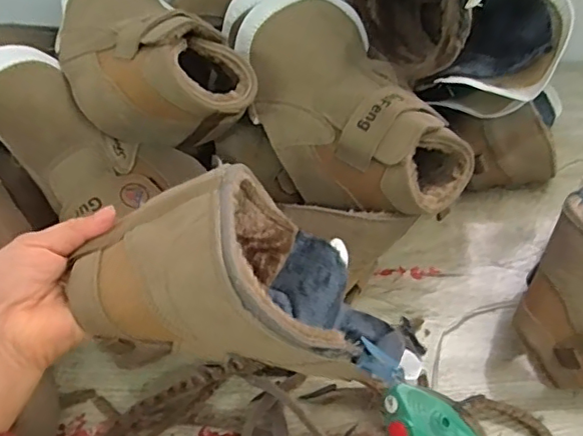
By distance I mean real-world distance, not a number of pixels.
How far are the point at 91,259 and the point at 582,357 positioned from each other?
16.92 inches

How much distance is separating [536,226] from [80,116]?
1.754ft

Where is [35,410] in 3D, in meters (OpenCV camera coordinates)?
(-0.227, 0.171, 0.486)

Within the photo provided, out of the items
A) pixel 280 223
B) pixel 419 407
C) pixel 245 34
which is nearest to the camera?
pixel 419 407

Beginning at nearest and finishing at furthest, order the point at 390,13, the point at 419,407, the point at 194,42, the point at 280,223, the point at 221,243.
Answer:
the point at 221,243, the point at 419,407, the point at 280,223, the point at 194,42, the point at 390,13

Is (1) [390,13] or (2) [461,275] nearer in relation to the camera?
(2) [461,275]

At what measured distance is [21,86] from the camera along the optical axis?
526 millimetres

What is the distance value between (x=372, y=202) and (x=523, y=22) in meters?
0.272

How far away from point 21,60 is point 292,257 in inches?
12.67

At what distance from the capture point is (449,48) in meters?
0.575

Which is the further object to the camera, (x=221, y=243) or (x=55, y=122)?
(x=55, y=122)

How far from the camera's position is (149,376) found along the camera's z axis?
545 millimetres

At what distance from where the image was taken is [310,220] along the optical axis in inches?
20.28

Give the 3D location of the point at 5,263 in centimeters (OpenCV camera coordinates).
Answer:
(-16.3, 2.6, 31.5)

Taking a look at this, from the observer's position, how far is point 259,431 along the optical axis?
19.58 inches

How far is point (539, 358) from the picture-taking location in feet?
1.658

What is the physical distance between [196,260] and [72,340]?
0.306 ft

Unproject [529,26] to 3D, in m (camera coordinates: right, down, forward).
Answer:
(0.247, -0.198, 0.601)

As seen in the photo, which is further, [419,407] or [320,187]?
[320,187]

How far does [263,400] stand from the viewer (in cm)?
51.4

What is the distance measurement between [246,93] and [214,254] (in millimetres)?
269

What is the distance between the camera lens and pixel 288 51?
573 mm

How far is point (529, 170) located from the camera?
70.2cm
